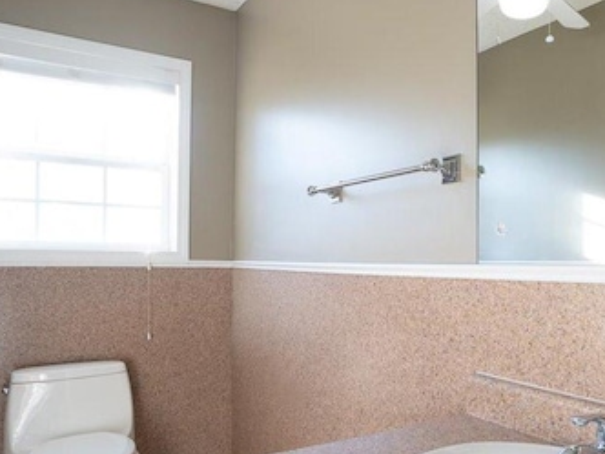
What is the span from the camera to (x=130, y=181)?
9.67 ft

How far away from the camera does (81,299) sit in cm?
274

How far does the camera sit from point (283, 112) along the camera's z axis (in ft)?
8.21

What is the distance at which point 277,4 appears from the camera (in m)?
2.58

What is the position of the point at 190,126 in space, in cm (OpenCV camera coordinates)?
(-55, -52, 299)

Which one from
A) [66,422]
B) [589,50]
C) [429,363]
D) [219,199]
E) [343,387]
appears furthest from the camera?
[219,199]

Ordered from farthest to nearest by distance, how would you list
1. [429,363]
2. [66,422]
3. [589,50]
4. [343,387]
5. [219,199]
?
[219,199]
[66,422]
[343,387]
[429,363]
[589,50]

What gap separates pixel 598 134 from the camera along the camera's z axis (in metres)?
1.07

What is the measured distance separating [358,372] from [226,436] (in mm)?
1424

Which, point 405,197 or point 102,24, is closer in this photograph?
point 405,197

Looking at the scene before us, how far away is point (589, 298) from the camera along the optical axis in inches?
40.3

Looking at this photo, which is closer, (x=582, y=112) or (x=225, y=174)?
(x=582, y=112)

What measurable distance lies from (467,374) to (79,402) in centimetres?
186

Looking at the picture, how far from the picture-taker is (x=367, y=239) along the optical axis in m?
1.85

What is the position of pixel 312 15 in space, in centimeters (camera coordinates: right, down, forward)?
(6, -86, 226)

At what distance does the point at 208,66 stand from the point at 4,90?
0.90 meters

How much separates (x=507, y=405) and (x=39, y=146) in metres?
2.44

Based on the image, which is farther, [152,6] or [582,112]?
[152,6]

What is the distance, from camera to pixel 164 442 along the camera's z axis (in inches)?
113

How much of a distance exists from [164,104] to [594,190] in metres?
2.39

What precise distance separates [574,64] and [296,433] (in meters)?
1.76

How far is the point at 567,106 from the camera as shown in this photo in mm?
1154

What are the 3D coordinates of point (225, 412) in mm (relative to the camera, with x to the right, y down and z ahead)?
(-377, 976, 2972)
